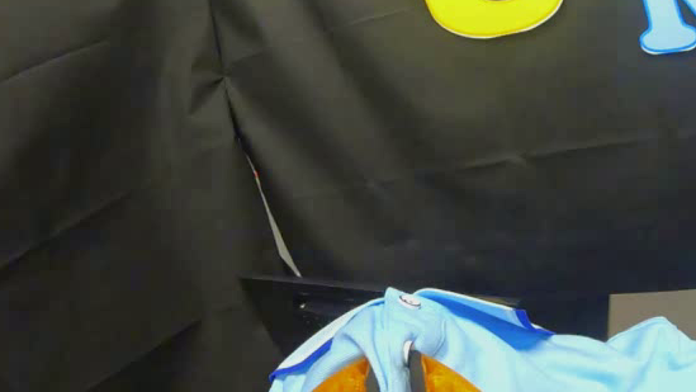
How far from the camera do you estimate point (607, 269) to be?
763 mm

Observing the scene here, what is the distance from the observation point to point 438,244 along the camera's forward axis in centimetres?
91.8

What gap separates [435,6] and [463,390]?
80.9 cm

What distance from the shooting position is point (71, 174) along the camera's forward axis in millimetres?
701

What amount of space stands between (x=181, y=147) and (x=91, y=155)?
0.673 ft

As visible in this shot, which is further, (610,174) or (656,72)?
(610,174)

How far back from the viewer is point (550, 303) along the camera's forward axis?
865 mm

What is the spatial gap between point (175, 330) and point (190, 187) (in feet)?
1.185

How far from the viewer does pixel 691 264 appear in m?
0.650

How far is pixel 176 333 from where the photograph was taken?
32.29 inches

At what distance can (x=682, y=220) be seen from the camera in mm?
632

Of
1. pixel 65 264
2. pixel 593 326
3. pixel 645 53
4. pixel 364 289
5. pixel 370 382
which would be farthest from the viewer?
pixel 593 326

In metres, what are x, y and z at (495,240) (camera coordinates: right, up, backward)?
(0.319, -0.112, -0.862)

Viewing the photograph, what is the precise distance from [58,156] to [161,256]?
32.7 cm

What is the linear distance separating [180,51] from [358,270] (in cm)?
73.1

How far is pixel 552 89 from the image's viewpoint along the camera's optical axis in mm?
691

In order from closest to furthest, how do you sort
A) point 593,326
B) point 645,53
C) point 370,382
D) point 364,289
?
1. point 370,382
2. point 364,289
3. point 645,53
4. point 593,326

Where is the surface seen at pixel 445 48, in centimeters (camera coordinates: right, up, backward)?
(18.5, 33.4, -75.5)

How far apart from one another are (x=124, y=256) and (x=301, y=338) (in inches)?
19.21

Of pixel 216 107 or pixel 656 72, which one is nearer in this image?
pixel 656 72

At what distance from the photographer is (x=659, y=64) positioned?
55.3 centimetres

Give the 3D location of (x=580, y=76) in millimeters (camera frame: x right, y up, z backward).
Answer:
(423, 258, -653)

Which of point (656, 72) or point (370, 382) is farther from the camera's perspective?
point (656, 72)
